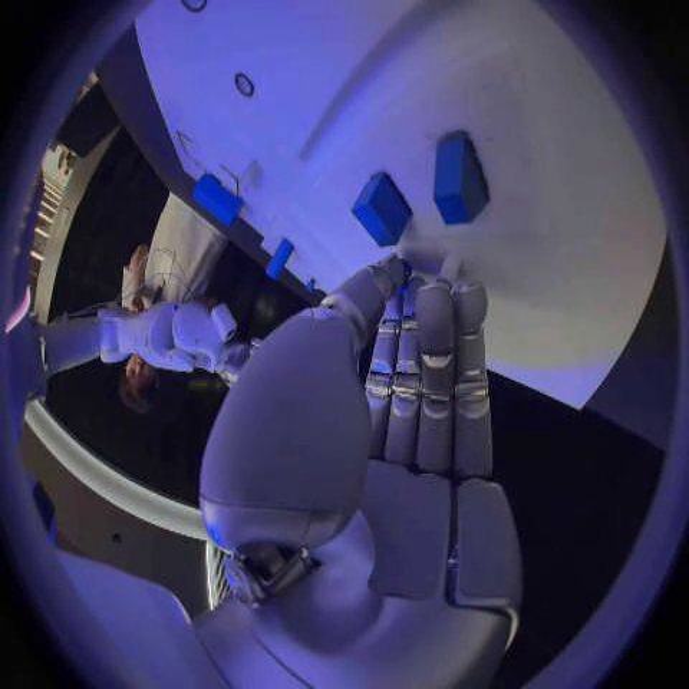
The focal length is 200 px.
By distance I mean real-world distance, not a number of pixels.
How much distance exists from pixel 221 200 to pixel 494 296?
26.2 cm

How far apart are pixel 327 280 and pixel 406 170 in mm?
206

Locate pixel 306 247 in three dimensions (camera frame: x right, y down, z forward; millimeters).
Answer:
(-43, -83, 197)

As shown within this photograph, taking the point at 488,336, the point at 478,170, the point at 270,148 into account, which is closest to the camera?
the point at 478,170

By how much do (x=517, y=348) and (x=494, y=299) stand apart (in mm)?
53

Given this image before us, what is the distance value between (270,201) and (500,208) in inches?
6.97

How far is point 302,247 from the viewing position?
20.2cm

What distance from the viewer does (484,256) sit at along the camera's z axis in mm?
75

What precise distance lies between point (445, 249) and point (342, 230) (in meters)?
0.076

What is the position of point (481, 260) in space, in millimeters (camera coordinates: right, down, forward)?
(66, -33, 78)

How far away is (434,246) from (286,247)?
0.507 ft

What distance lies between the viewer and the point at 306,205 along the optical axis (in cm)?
13.0

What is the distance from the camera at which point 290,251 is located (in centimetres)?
19.7

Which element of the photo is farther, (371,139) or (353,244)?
(353,244)

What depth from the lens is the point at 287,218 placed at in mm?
166

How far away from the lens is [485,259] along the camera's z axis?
0.248 ft

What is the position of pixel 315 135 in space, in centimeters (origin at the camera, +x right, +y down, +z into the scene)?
(-1.5, -7.9, 7.1)

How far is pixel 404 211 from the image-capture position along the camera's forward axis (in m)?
0.076

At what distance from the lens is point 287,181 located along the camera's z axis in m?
0.116

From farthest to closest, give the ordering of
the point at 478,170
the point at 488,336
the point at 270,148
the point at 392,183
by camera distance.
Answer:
the point at 488,336 → the point at 270,148 → the point at 392,183 → the point at 478,170

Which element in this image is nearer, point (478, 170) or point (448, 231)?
point (478, 170)

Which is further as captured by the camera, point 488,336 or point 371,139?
point 488,336

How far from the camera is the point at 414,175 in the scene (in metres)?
0.062
